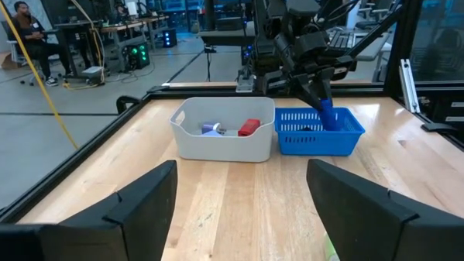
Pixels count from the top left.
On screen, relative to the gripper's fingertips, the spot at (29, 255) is lower.
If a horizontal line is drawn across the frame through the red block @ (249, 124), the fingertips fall below it.
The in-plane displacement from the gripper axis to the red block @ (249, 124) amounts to 2 inches to the right and 5 inches down.
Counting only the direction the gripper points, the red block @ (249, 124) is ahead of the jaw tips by 15 inches.
